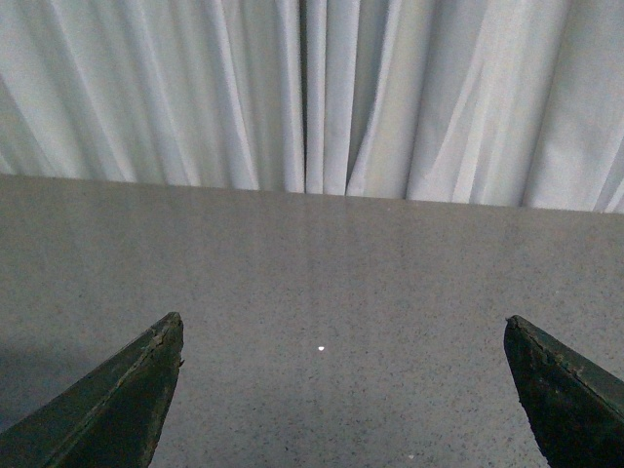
[request] Nearer to camera: the point at column 605, row 425, or the point at column 608, row 251?
[reply] point at column 605, row 425
[request] Nearer to camera: the pale curtain near column 312, row 88, or the point at column 80, row 119?
[reply] pale curtain near column 312, row 88
[request] Nearer to camera: the point at column 451, row 352, or the point at column 585, row 142?
[reply] point at column 451, row 352
[request] Nearer to camera: the point at column 452, row 146, or the point at column 415, row 336?
[reply] point at column 415, row 336
[request] Distance, the point at column 605, row 425 to the point at column 585, row 142 in millimetres? Leave out the unit.
[reply] 587
[request] Measure the point at column 80, row 119 to the pale curtain near column 312, row 88, straight line. Use millimetres. Leave out the unit.
[reply] 456
[request] Find the distance between the point at column 452, row 146 and the point at column 451, row 352. Use millimetres. Leave out the unit.
[reply] 322
